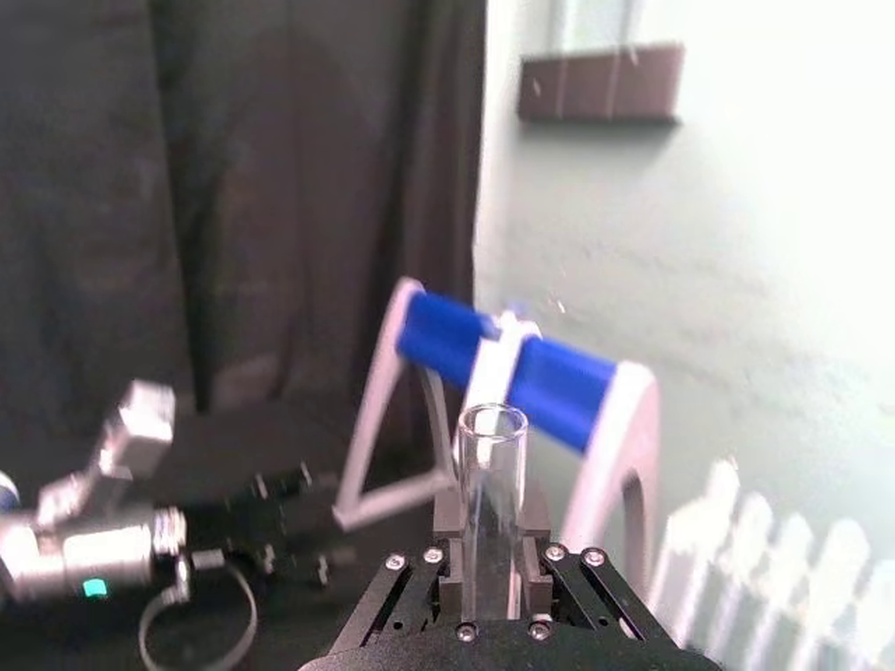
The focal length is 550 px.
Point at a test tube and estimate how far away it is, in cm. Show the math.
Location: (498, 530)
Opposite edges: (464, 513), (519, 513)
Span in pixels = 519 - 464 = 55 px
Actual span: about 1.4 cm
Depth = focal length * actual span / span in pixels = 550 * 1.4 / 55 = 14.0 cm
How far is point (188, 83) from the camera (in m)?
0.696
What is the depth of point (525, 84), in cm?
85.5
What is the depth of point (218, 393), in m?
0.853
